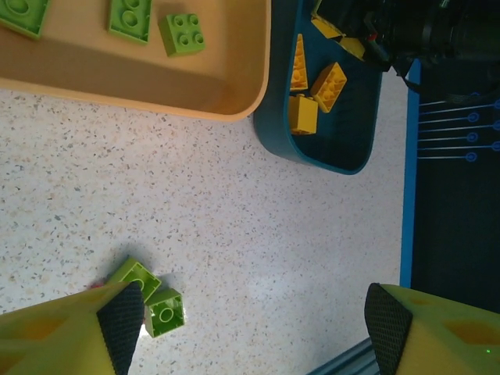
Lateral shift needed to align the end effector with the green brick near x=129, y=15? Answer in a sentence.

The horizontal offset in the image from the tool tip to the green brick near x=129, y=15 is 4.2 inches to the left.

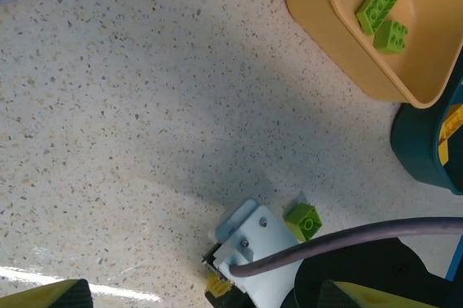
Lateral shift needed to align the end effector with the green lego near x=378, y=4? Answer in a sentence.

The horizontal offset in the image from the tool tip to the green lego near x=378, y=4 is 7.8 inches to the right.

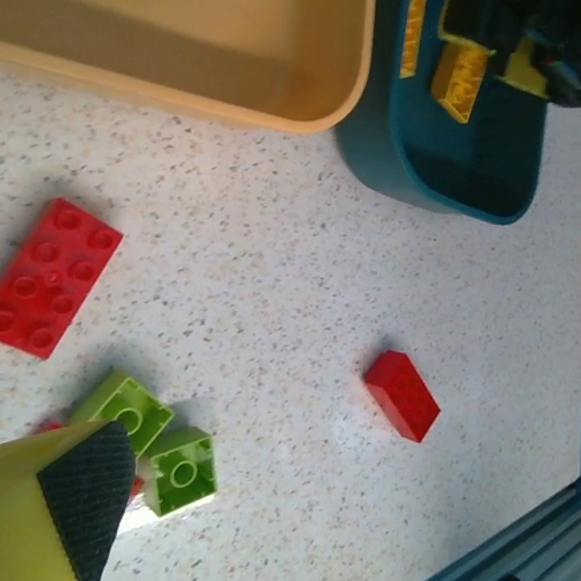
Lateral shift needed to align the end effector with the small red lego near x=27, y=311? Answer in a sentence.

The horizontal offset in the image from the tool tip to the small red lego near x=27, y=311 is 5.6 inches to the left.

